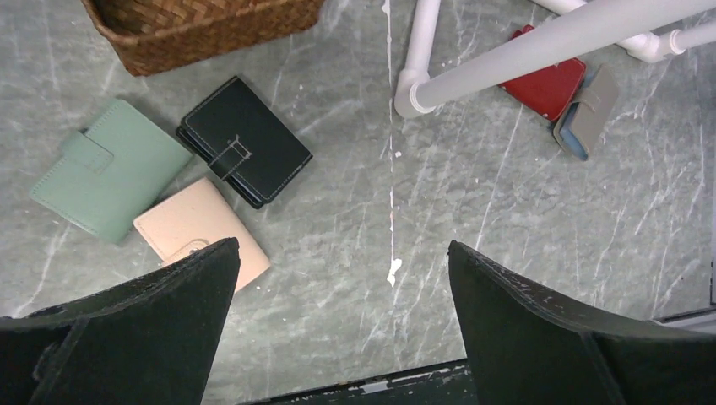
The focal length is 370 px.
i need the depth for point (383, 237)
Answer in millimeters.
413

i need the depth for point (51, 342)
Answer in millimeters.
59

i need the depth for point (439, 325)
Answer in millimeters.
443

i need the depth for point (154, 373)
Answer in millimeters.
89

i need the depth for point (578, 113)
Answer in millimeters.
450

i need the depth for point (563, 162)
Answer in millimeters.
496

